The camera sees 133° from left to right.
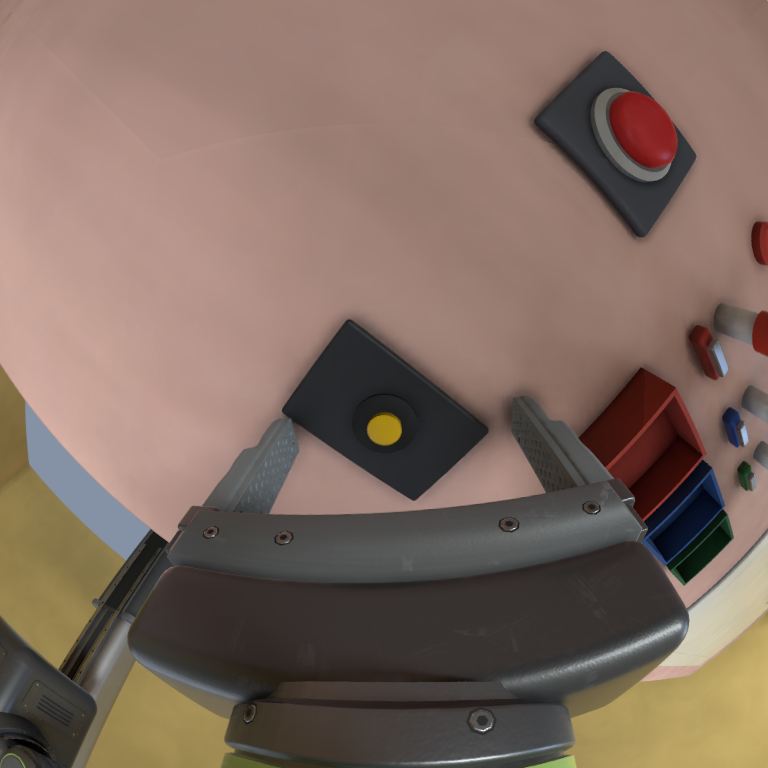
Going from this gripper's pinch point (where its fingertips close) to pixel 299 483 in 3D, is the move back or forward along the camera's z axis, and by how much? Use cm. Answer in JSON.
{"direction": "forward", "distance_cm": 2.4}

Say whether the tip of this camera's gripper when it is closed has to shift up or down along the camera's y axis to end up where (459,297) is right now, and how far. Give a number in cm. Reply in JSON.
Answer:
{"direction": "up", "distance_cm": 6.0}

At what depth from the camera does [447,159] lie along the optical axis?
0.122m

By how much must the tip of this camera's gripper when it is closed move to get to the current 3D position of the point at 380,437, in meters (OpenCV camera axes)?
(-0.011, 0.004, -0.007)

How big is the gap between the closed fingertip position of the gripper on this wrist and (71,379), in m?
0.248

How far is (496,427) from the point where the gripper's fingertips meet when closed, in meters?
0.050

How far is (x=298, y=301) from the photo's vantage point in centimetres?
14.8

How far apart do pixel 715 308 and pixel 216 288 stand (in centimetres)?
29.5

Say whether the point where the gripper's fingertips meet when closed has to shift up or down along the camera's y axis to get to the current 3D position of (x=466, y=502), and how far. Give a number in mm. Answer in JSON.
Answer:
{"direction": "down", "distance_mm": 50}

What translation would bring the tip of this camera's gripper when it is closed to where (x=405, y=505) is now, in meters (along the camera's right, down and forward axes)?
(0.004, 0.051, 0.025)

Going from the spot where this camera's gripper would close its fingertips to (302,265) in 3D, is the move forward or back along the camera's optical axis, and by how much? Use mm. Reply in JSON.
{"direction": "back", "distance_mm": 20}

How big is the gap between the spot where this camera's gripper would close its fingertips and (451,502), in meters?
0.063

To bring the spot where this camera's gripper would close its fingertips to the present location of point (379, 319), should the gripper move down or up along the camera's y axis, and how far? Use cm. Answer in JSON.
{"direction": "up", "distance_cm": 5.0}

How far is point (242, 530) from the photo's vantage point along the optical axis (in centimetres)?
7.1

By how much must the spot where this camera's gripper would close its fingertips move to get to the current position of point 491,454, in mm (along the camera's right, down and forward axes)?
(50, 18, 10)

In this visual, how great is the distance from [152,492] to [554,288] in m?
0.296

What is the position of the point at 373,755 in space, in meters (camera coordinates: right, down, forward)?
(-0.001, 0.041, 0.020)

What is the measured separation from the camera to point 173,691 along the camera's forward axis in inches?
49.64

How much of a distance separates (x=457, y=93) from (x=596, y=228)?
0.092 metres

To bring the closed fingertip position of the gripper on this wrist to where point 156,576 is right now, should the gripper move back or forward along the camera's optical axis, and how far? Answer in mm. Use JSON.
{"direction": "forward", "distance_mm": 370}
